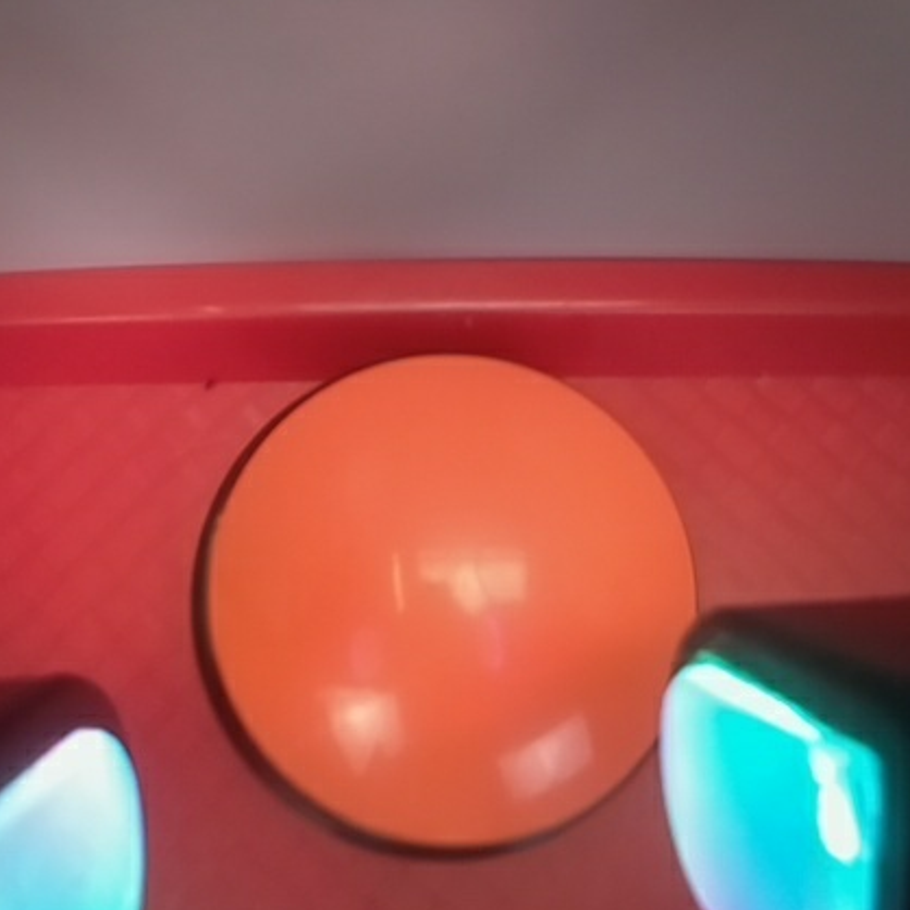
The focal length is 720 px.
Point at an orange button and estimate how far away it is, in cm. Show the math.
Location: (445, 595)
Endpoints: (365, 830), (525, 369)
Size in pixels = sqrt((525 - 365)^2 + (830 - 369)^2) = 488 px
Actual size ≈ 6.9 cm
Depth = focal length * actual size / size in pixels = 720 * 6.9 / 488 = 10.2 cm
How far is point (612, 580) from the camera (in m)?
0.101
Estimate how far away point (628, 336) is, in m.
0.138
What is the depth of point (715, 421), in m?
0.145
